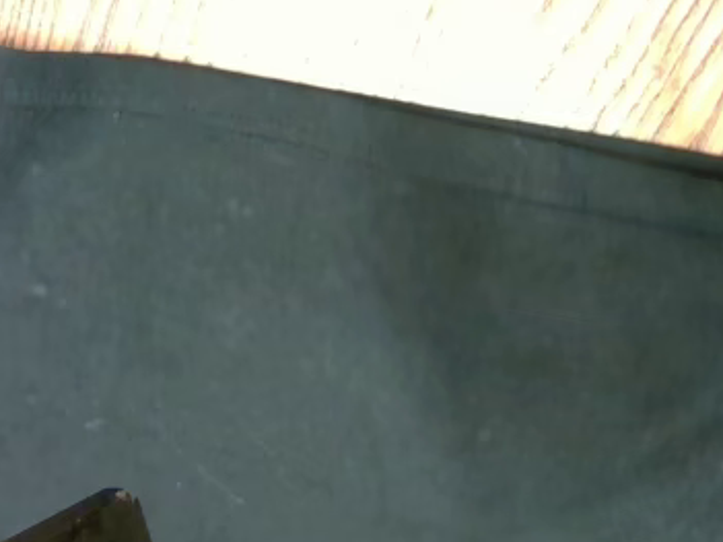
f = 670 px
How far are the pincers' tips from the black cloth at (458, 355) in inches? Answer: 4.4
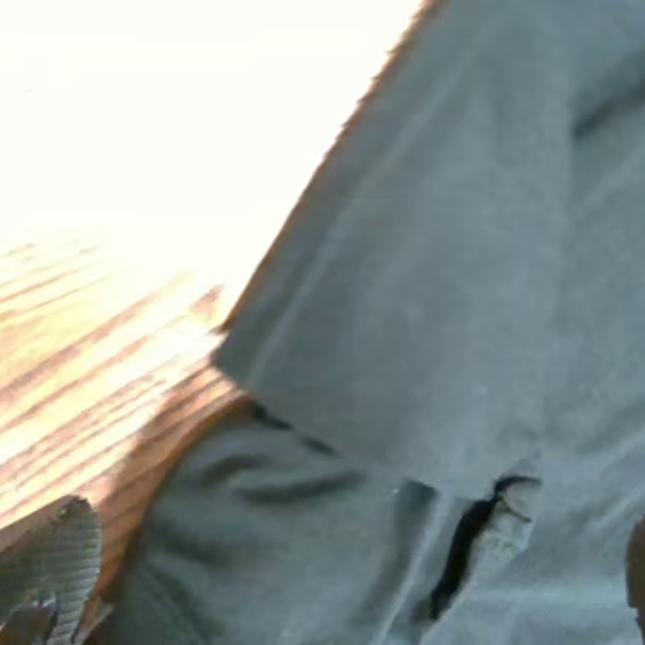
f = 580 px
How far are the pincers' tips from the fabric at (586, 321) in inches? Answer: 7.0
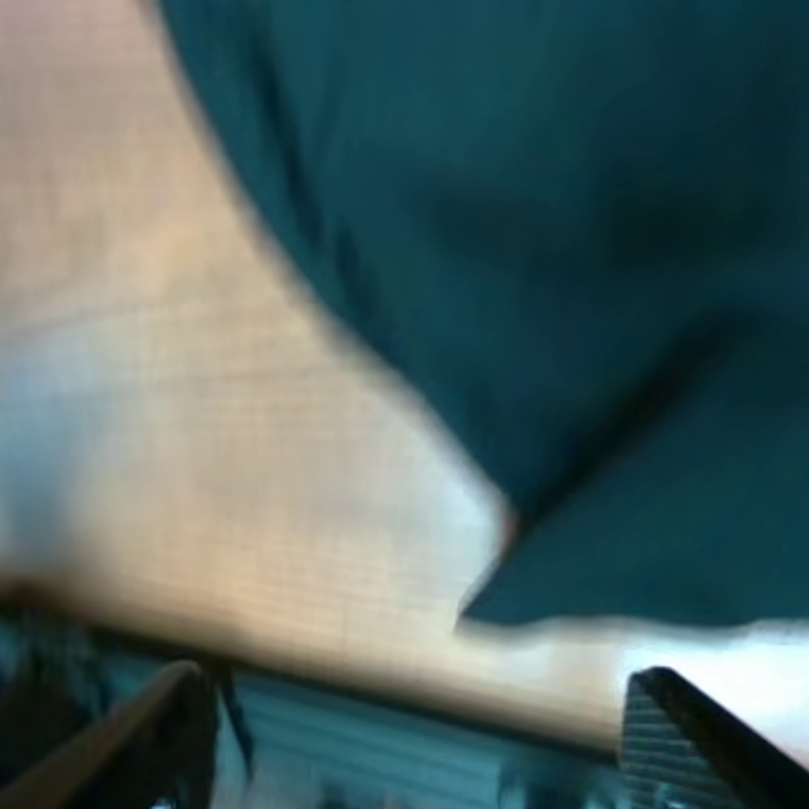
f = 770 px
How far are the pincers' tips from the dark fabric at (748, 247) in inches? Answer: 6.0
